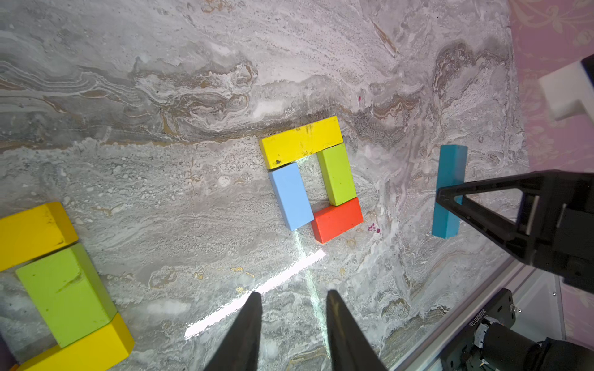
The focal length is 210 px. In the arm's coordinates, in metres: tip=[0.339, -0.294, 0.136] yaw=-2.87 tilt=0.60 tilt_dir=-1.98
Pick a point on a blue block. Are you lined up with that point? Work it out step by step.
Blue block: at (285, 176)
Where the gripper would land if it went straight down: (245, 235)
Error right in the image ≈ 0.037 m
Error up in the image ≈ 0.054 m
Image right, in the arm's axes = (cos(yaw), sin(yaw)) = (cos(-2.87), sin(-2.87)) = (-0.963, -0.268)
Image up, in the arm's axes = (-sin(yaw), cos(yaw)) = (0.268, -0.963)
Move = error right * image right + error up * image up = 0.037 * (-0.963, -0.268) + 0.054 * (0.268, -0.963) = (-0.021, -0.062) m
Goal = tip + move = (0.339, -0.294) + (-0.021, -0.062) = (0.318, -0.356) m
Distance to move = sqrt((-0.021)^2 + (-0.062)^2) = 0.065 m
Lined up (within 0.02 m)? 0.065 >= 0.02, so no
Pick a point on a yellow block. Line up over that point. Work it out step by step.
Yellow block: at (285, 147)
Where the gripper would land if it went straight down: (245, 235)
Error right in the image ≈ 0.037 m
Error up in the image ≈ 0.081 m
Image right, in the arm's axes = (cos(yaw), sin(yaw)) = (cos(-2.87), sin(-2.87)) = (-0.963, -0.268)
Image up, in the arm's axes = (-sin(yaw), cos(yaw)) = (0.268, -0.963)
Move = error right * image right + error up * image up = 0.037 * (-0.963, -0.268) + 0.081 * (0.268, -0.963) = (-0.014, -0.088) m
Goal = tip + move = (0.339, -0.294) + (-0.014, -0.088) = (0.325, -0.382) m
Distance to move = sqrt((-0.014)^2 + (-0.088)^2) = 0.089 m
Lined up before moving (within 0.02 m)? 0.089 >= 0.02, so no
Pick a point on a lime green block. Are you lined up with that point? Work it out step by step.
Lime green block: at (333, 159)
Where the gripper would land if it went straight down: (245, 235)
Error right in the image ≈ 0.092 m
Error up in the image ≈ 0.073 m
Image right, in the arm's axes = (cos(yaw), sin(yaw)) = (cos(-2.87), sin(-2.87)) = (-0.963, -0.268)
Image up, in the arm's axes = (-sin(yaw), cos(yaw)) = (0.268, -0.963)
Move = error right * image right + error up * image up = 0.092 * (-0.963, -0.268) + 0.073 * (0.268, -0.963) = (-0.069, -0.095) m
Goal = tip + move = (0.339, -0.294) + (-0.069, -0.095) = (0.270, -0.389) m
Distance to move = sqrt((-0.069)^2 + (-0.095)^2) = 0.117 m
Lined up (within 0.02 m)? 0.117 >= 0.02, so no
